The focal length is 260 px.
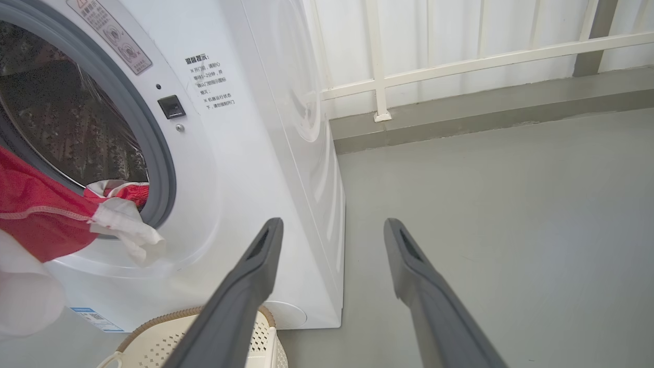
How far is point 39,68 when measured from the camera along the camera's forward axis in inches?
19.35

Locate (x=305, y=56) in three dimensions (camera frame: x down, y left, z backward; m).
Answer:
(-0.245, 0.042, -0.512)

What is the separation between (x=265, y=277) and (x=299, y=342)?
1.652 feet

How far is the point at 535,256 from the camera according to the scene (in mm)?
539

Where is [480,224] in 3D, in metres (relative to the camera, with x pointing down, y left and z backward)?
(0.104, -0.393, -0.651)

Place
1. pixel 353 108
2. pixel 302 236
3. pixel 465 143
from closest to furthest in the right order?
1. pixel 302 236
2. pixel 465 143
3. pixel 353 108

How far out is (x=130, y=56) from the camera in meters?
0.25

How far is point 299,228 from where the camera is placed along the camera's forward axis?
1.094 feet

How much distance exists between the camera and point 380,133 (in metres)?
1.10

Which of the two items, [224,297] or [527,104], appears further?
[527,104]

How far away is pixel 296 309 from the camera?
1.453ft

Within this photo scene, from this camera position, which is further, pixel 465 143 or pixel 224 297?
pixel 465 143

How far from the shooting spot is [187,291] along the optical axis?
0.43 m

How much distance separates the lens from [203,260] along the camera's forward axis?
382 millimetres

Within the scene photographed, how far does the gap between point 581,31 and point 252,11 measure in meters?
1.32

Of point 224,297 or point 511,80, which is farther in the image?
point 511,80

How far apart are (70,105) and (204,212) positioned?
514 mm

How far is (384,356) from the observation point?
1.442 feet

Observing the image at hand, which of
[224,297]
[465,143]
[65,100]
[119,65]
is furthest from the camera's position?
[465,143]

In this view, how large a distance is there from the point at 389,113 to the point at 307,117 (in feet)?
2.75

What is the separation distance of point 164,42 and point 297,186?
19.4cm

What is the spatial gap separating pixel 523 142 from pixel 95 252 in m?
1.24

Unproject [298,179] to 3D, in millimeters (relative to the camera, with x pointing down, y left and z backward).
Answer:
(-5, 39, -340)
